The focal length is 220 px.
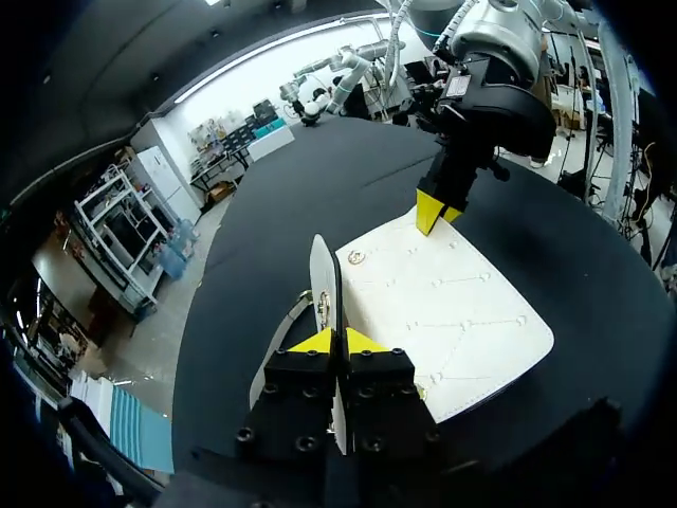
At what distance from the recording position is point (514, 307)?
0.115 m

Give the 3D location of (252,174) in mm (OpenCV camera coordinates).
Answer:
(-439, -397, 1039)

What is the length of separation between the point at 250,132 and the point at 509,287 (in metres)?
5.392

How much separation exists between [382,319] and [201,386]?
275 millimetres

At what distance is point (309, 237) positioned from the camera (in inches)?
15.31

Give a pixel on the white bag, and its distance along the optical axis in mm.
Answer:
(445, 308), 145 mm

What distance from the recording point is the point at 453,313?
0.140m

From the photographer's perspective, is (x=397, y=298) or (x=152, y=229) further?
(x=152, y=229)

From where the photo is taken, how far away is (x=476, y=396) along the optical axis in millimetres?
93

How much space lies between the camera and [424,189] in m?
0.196

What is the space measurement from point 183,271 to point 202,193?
8.709 feet

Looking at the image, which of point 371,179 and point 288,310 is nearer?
point 288,310

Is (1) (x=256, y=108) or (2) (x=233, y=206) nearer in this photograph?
(2) (x=233, y=206)

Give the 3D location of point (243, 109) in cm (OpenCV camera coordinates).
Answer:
(-219.5, -330.9, 411.1)

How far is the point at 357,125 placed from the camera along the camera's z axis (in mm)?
952

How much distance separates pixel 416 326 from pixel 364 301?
0.171 feet

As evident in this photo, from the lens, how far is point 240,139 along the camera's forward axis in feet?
14.093

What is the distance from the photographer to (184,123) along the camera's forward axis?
379.4cm
